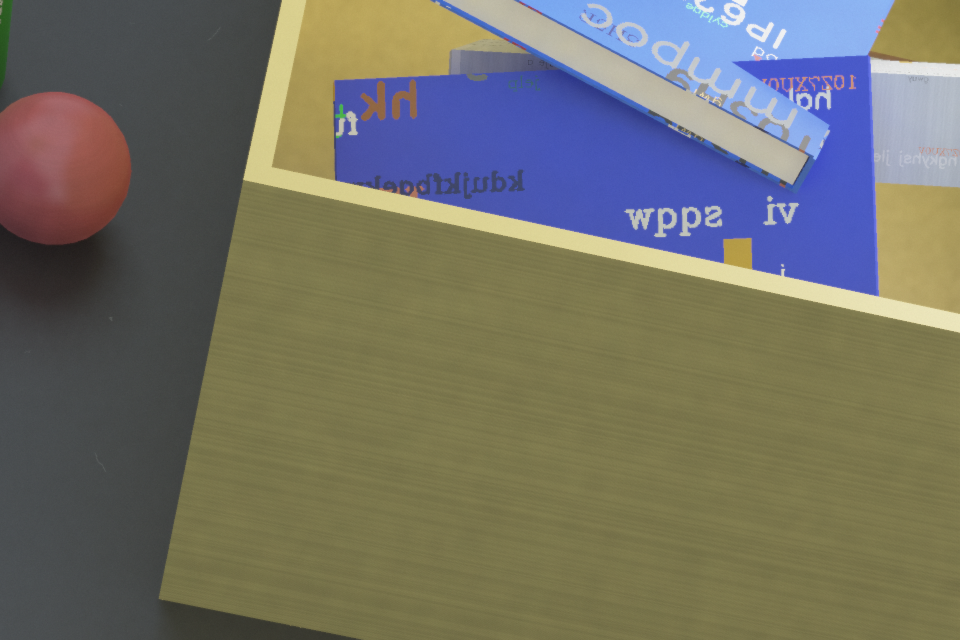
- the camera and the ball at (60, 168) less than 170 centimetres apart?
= yes
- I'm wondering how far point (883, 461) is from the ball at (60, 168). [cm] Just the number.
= 32.8
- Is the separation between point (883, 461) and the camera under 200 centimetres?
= yes
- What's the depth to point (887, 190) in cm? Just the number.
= 115.1
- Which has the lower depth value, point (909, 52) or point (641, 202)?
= point (641, 202)
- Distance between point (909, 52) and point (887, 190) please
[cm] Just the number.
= 8.5
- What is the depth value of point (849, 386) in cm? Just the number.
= 83.6
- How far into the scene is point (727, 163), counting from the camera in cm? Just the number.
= 90.7
